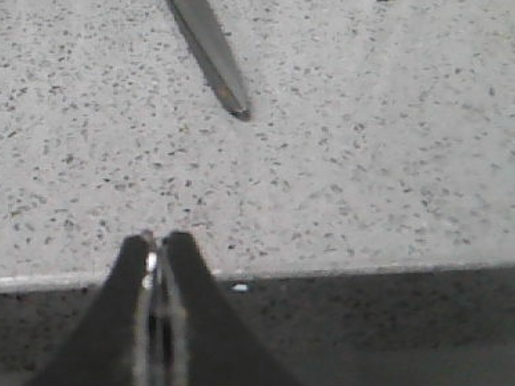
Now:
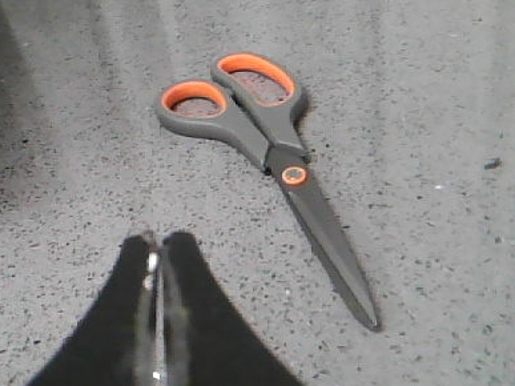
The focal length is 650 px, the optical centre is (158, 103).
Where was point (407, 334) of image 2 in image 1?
[276, 125]
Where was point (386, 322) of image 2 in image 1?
[255, 114]
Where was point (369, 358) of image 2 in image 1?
[232, 142]
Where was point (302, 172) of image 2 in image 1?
out of view
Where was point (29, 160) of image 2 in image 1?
out of view
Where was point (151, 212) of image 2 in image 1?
[13, 2]
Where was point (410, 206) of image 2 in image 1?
[296, 23]
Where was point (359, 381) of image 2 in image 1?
[219, 160]
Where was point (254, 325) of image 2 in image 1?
[113, 106]
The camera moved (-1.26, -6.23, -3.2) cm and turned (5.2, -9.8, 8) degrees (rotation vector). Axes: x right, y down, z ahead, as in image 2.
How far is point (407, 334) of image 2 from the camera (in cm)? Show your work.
Match in image 1: (276, 125)
Lens distortion: small
Corrected for the turn = (276, 125) rotated by (-5.2, 9.8, -8) degrees = (403, 161)
Parallax in y = 161 - 334 = -173 px
Pixels from centre = 161 - 103 = 58 px
Depth = (focal length * move down - pixels from centre * move ahead) / parallax = (650 * (-6.23) - 58 * (-3.2)) / (-173) = (-4049.5 - (-185.6)) / (-173) = -3863.9 / (-173) = 22.3 cm
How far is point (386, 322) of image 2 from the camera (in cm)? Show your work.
Match in image 1: (255, 114)
Lens distortion: small
Corrected for the turn = (255, 114) rotated by (-5.2, 9.8, -8) degrees = (378, 153)
Parallax in y = 153 - 322 = -169 px
Pixels from centre = 153 - 103 = 50 px
Depth = (focal length * move down - pixels from centre * move ahead) / parallax = (650 * (-6.23) - 50 * (-3.2)) / (-169) = (-4049.5 - (-160)) / (-169) = -3889.5 / (-169) = 23.0 cm
